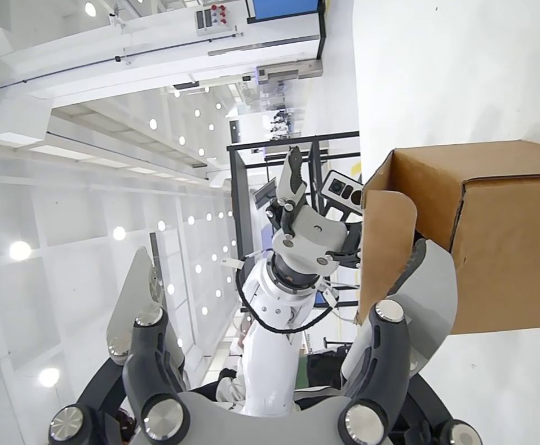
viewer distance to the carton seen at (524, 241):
9.7 centimeters.
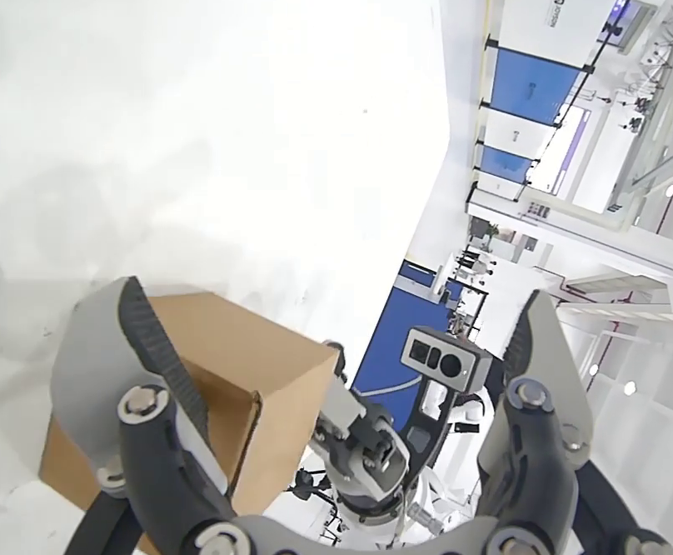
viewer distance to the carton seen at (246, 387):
14.2 centimeters.
